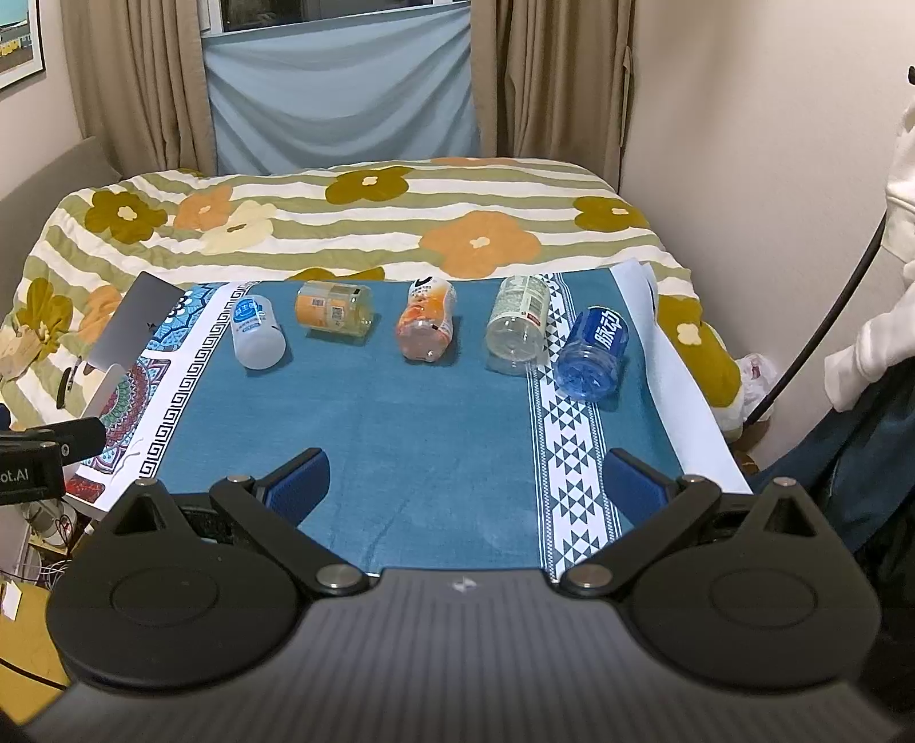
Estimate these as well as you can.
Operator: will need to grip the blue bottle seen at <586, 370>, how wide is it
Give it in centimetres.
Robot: around 6 centimetres
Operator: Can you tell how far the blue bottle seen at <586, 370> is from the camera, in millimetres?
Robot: around 404 millimetres
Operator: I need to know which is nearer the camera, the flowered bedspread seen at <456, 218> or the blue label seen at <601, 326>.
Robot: the blue label
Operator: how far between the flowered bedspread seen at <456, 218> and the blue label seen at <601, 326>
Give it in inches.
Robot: around 30 inches
